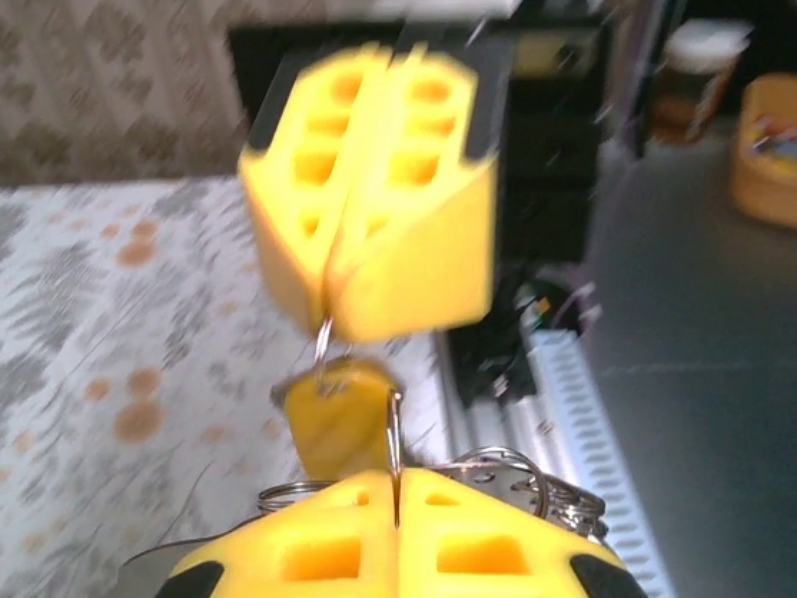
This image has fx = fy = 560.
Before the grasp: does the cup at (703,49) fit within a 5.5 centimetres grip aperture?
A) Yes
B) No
B
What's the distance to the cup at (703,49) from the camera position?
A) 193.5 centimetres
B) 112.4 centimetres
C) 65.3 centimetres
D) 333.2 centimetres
C
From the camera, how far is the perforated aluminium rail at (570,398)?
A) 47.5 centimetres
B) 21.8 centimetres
A
